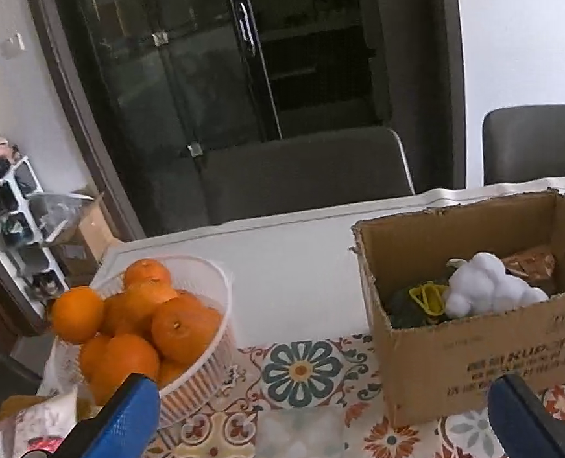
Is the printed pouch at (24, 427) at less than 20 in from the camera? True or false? True.
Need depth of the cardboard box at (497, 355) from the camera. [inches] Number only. 10.8
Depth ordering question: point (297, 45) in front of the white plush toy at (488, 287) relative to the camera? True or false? False.
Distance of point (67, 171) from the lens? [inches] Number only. 63.0
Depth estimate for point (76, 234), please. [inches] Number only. 61.5
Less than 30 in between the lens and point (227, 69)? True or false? False.
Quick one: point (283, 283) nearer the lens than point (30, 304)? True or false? True.
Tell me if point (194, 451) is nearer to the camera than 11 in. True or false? False.
